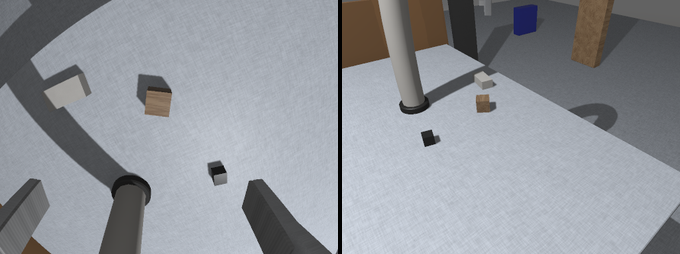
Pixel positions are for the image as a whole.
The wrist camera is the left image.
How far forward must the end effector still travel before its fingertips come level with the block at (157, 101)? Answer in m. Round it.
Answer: 0.25 m
